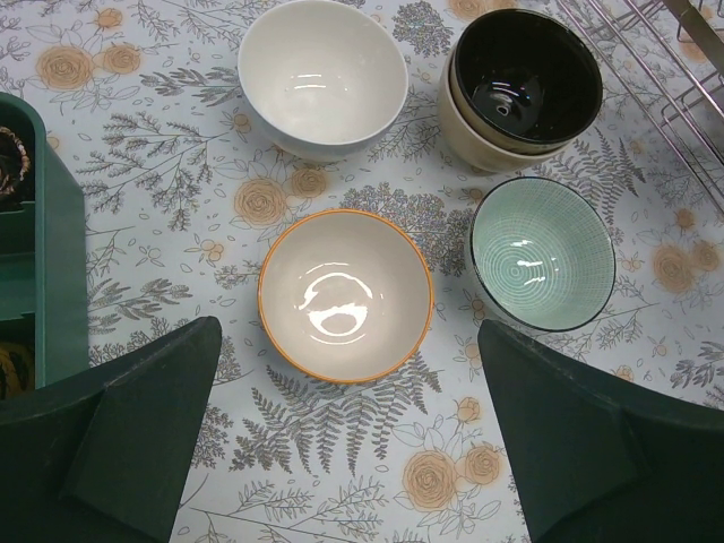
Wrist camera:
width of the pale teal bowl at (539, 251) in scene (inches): 4.2
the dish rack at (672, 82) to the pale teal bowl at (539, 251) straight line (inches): 10.8
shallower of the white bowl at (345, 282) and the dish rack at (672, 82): white bowl
